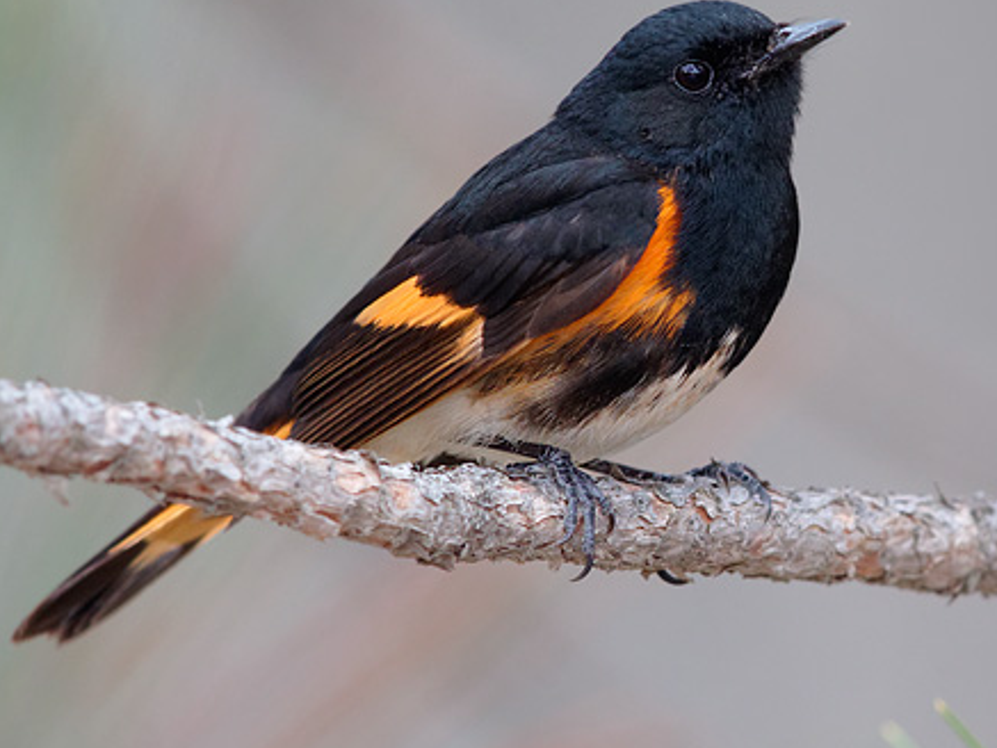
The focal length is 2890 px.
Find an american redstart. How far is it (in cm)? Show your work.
Location: (550, 290)
Edges: (23, 639), (838, 30)
Apparent size = √((838 - 23)² + (639 - 30)²) = 1017 px
Actual size ≈ 11.6 cm
Depth = focal length × actual size / apparent size = 2890 × 11.6 / 1017 = 33.0 cm
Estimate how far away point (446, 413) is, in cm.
32.9
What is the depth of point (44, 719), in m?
0.28
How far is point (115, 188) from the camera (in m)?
0.31
